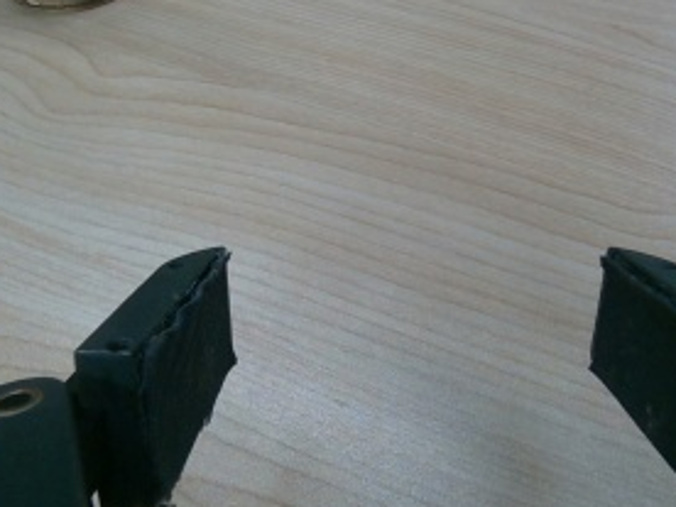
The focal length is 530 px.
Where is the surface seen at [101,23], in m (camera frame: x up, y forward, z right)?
(0.104, 0.243, -0.106)

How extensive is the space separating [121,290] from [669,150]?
18.8 cm

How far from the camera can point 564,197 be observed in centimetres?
17.1

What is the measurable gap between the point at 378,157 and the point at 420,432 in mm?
95

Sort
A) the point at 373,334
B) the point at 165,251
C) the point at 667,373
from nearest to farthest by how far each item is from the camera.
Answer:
1. the point at 667,373
2. the point at 373,334
3. the point at 165,251

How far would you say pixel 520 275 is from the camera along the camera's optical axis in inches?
6.17

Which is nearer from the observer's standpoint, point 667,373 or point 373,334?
point 667,373

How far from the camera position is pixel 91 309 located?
16.1cm

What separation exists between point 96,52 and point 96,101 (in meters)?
0.03

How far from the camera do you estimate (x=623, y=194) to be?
0.558 ft

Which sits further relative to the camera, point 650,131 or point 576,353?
point 650,131

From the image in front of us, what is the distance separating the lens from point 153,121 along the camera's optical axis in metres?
0.20

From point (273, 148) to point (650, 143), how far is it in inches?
5.28

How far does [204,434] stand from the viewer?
13.9cm

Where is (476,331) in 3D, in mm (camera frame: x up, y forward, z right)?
(-22, 148, 39)

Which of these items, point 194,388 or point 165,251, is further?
point 165,251

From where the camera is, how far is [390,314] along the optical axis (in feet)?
0.50

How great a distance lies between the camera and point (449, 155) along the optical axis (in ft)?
0.61

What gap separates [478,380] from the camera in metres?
0.14

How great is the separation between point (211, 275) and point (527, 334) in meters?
0.10

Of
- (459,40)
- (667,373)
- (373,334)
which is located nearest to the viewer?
(667,373)

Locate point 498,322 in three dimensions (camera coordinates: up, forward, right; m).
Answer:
(-0.019, 0.149, 0.046)

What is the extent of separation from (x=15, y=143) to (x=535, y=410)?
20.1 centimetres
